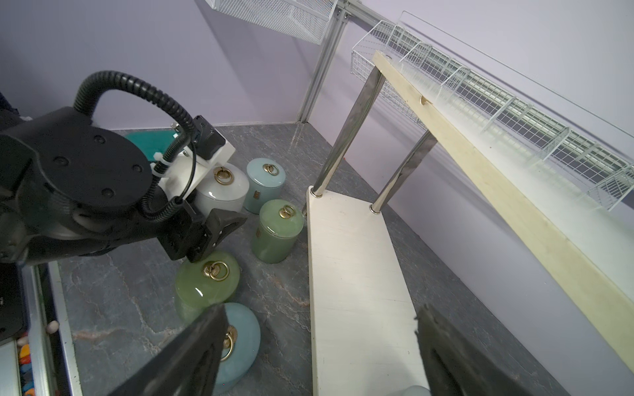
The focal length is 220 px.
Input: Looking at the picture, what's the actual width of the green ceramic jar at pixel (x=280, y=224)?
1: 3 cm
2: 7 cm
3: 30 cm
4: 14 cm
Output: 2
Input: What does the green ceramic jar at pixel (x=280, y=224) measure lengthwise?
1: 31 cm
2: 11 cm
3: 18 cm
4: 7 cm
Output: 2
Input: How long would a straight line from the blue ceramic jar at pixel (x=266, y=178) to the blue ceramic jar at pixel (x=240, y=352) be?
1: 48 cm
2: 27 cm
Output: 2
